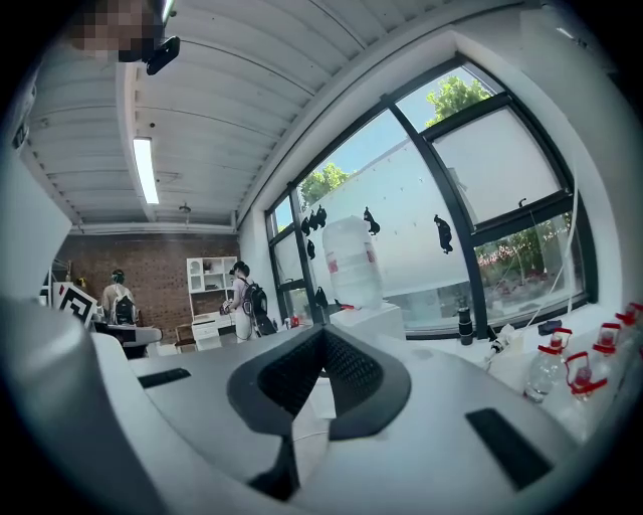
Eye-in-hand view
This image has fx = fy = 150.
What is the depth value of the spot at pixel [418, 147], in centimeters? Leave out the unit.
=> 93
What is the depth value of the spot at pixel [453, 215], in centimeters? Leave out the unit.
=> 83
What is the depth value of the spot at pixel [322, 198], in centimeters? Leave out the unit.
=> 187
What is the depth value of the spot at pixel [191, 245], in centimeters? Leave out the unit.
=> 282
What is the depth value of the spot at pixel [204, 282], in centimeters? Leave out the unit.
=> 265
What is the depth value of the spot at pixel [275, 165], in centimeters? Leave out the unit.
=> 201
